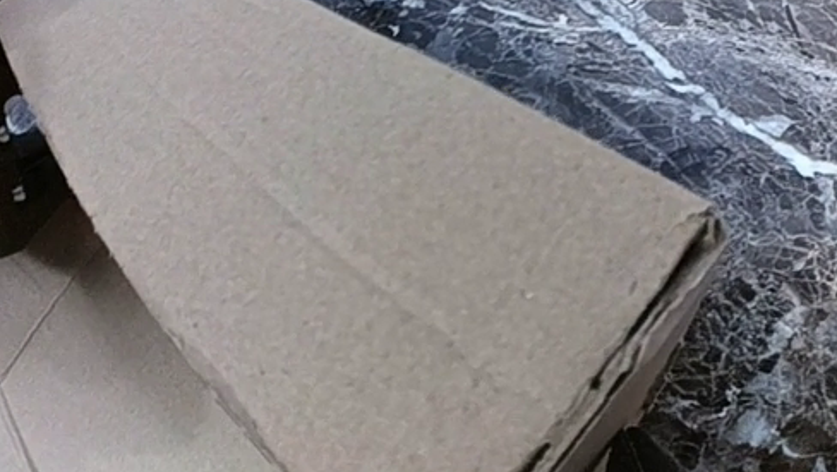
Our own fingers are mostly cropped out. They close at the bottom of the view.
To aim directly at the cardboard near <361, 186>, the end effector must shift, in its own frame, up.
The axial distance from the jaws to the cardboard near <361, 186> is 0.014 meters.
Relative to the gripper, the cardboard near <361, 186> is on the left.
